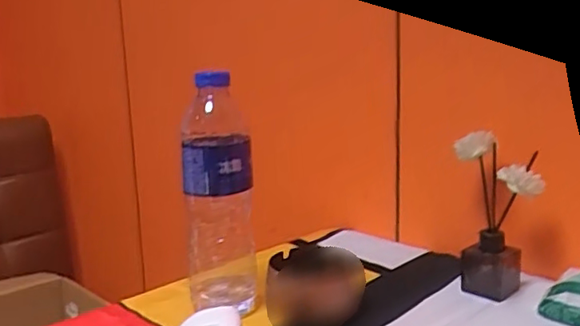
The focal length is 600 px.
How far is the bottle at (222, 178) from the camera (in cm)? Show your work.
Edges: (212, 71), (222, 306)
Real size ≈ 22.1 cm
Size in pixels = √((222 - 212)² + (306 - 71)²) = 235 px
Distance = focal length · real size / size in pixels = 600 · 22.1 / 235 = 56.4 cm
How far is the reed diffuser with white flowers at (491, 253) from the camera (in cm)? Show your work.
Edges: (491, 131), (500, 302)
Real size ≈ 17.3 cm
Size in pixels = √((500 - 491)² + (302 - 131)²) = 171 px
Distance = focal length · real size / size in pixels = 600 · 17.3 / 171 = 60.7 cm
